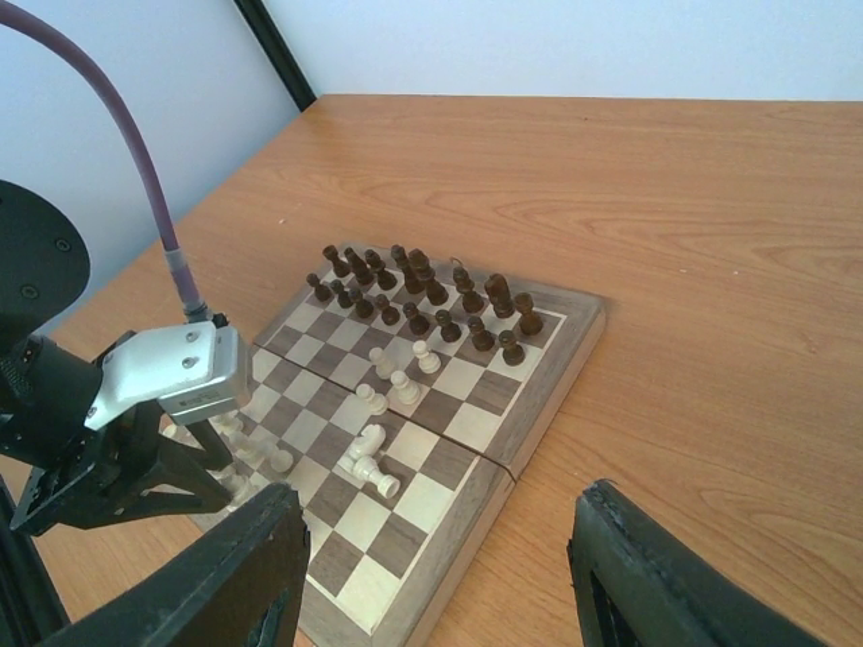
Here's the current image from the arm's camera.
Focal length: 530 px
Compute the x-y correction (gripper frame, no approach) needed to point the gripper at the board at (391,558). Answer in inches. Left by 1.1in; down by 7.6in.
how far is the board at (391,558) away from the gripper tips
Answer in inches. 9.8in.
